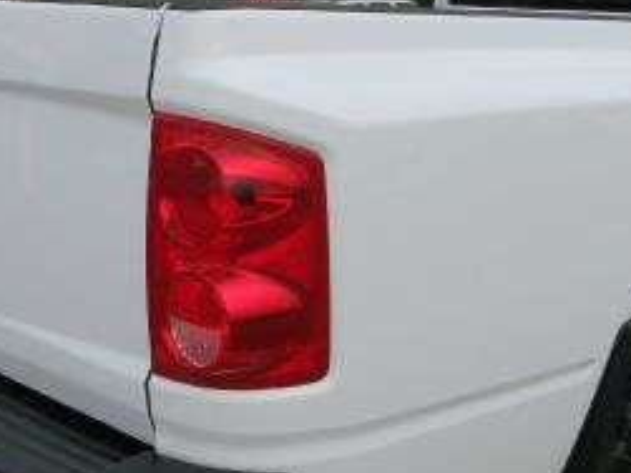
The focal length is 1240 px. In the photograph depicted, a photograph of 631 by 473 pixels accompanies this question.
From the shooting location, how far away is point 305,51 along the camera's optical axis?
6.04 feet

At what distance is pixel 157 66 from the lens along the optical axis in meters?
1.80

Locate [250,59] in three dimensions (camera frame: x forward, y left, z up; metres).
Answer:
(1.78, 0.09, 0.25)

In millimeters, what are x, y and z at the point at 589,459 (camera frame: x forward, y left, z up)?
(2219, -497, -405)

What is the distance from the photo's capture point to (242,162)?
5.74ft

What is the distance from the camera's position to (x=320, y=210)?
5.73 ft

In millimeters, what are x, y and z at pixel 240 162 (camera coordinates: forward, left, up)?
(1750, 102, 102)

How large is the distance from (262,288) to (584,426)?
2.55 feet

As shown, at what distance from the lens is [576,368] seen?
7.03 ft

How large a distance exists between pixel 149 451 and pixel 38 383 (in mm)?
307

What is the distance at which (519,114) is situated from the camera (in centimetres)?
197

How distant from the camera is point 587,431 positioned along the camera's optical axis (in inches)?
87.9

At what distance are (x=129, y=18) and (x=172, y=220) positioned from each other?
0.30 meters

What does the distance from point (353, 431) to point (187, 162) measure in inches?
17.9

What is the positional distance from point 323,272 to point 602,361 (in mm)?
683

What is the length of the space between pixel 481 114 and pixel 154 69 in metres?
0.50

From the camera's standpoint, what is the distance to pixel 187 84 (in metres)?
1.75

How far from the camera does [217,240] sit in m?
1.77
